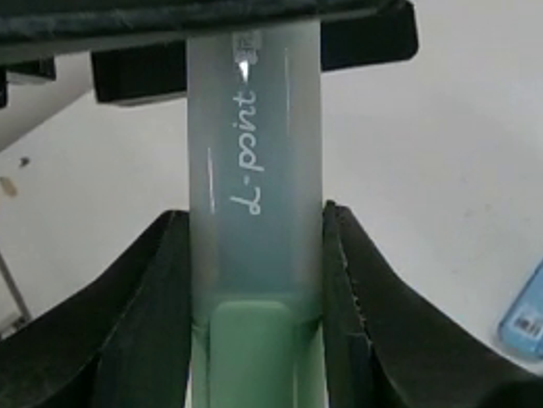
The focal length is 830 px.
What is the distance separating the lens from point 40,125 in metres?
0.67

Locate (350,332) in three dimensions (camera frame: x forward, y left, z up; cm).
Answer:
(9.0, -0.9, -1.4)

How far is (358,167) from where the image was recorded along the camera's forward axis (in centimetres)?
52.6

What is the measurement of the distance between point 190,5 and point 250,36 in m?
0.03

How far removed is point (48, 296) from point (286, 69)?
0.45m

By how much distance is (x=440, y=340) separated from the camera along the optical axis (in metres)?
0.09

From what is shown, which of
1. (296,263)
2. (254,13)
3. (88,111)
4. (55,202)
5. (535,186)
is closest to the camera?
(254,13)

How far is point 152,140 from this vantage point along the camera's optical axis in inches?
24.09

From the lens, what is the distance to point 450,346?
0.278ft

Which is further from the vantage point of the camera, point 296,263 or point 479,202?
point 479,202

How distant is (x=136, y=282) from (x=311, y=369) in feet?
0.15

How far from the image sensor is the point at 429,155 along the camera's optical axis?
0.51m

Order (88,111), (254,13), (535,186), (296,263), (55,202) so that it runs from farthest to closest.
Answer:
(88,111) > (55,202) > (535,186) > (296,263) > (254,13)

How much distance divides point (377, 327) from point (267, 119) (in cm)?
5.7

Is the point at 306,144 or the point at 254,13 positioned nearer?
the point at 254,13

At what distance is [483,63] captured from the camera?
1.790 ft

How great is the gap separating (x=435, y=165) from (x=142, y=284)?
41.8 centimetres

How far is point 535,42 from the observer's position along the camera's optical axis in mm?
542

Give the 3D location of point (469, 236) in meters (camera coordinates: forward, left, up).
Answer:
(0.466, -0.112, -0.018)

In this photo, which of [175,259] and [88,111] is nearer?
[175,259]

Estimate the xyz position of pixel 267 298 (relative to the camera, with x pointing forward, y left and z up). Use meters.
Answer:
(0.139, 0.001, -0.016)

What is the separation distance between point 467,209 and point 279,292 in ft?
1.17

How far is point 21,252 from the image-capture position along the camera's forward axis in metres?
0.58
